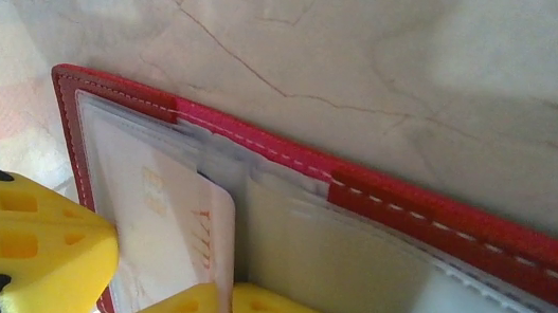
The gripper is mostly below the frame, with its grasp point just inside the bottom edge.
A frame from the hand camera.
Relative to the camera, the holder at (435,213) sits at a depth of five centimetres.
Relative to the camera, the credit card at (165,213) sits at a depth of ten centimetres.
The TCP must translate sideways to align with the holder at (435,213), by three centimetres to the right.
To point right at the holder at (435,213), the image-frame shift for the gripper is up.
Per the wrist feed, pointing the jaws at the credit card at (165,213) needs a move up.
